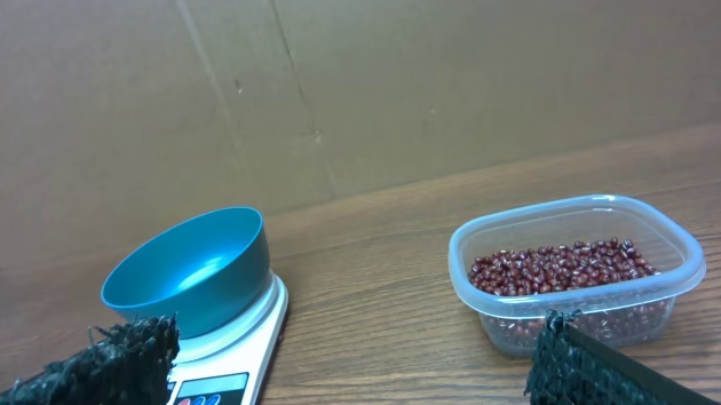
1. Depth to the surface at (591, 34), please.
Estimated at 50.4 centimetres.
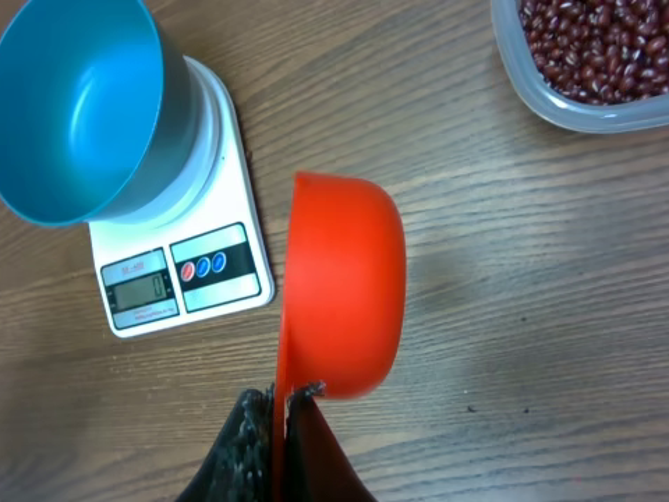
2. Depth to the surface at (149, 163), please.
Estimated at 26.5 centimetres.
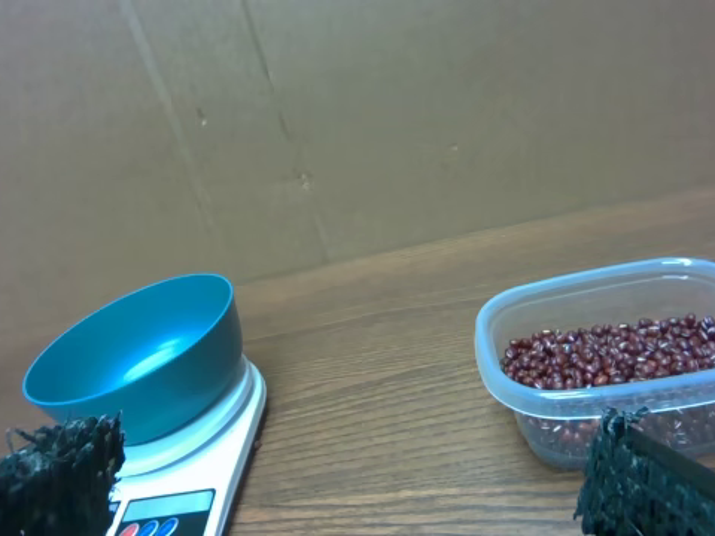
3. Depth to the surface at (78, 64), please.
Estimated at 58.6 centimetres.
